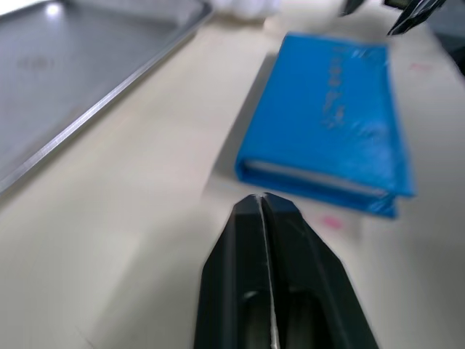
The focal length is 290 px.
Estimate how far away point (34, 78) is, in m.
0.217
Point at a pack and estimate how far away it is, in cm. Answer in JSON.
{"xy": [331, 150], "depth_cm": 14.8}
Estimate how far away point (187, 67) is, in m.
0.245
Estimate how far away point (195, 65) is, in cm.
24.8
